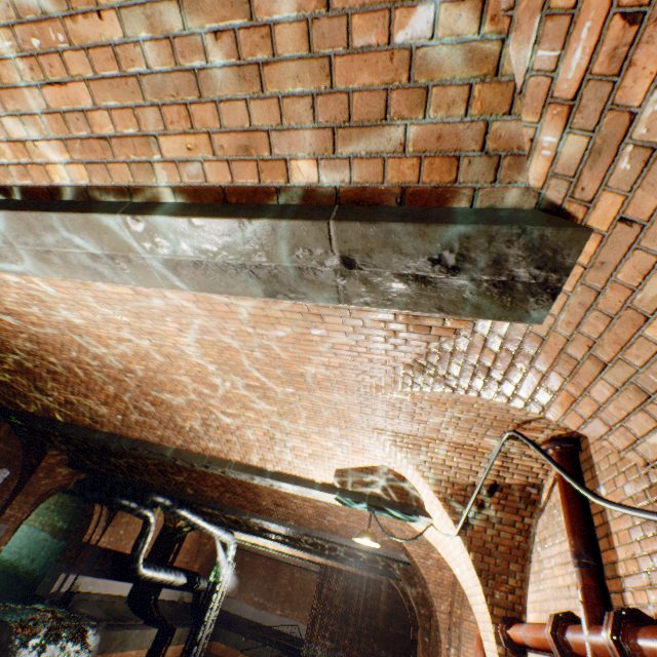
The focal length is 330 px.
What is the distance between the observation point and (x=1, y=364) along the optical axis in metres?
6.12

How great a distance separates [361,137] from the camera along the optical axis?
1.44 m

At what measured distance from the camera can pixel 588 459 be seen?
3.05 meters

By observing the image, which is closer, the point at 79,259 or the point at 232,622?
the point at 79,259

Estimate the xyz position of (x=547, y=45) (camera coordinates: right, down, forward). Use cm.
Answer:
(73, -94, 109)

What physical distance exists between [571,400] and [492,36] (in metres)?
1.70

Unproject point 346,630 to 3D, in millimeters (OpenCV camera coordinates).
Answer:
(837, 14078, 15297)

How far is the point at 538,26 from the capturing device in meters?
1.08

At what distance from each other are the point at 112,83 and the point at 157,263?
92 centimetres

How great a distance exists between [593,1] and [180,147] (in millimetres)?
1696

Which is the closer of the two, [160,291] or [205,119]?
[205,119]

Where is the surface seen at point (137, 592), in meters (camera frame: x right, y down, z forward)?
(-10.11, 13.96, 17.34)

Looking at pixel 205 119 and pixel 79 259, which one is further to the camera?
pixel 79 259

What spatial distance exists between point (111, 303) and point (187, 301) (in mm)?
992

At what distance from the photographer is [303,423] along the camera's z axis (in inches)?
182

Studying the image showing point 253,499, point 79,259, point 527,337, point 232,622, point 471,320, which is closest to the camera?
point 527,337

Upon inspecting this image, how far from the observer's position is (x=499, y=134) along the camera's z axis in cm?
130

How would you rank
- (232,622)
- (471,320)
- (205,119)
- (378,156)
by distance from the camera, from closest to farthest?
(378,156) → (205,119) → (471,320) → (232,622)

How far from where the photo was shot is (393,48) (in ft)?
4.07

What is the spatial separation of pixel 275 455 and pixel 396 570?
995cm

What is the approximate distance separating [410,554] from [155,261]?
30.4 ft

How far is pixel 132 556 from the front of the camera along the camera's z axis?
1359cm

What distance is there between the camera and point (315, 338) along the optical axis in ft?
9.21
